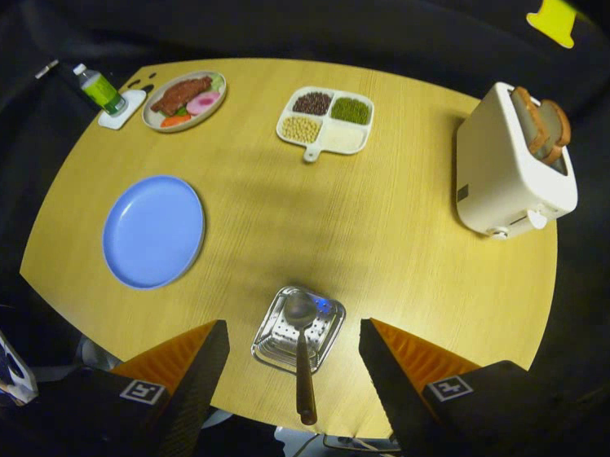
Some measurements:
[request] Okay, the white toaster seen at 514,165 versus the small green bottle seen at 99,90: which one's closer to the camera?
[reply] The white toaster
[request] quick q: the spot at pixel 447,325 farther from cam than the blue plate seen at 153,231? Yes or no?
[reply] No
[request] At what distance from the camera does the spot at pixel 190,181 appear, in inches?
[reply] Approx. 16.8 in
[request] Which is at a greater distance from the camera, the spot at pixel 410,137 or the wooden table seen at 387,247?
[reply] The spot at pixel 410,137
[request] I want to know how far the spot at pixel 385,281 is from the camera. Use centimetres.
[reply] Approx. 34.7 cm
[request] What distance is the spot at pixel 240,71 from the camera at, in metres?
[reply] Approx. 0.527 m
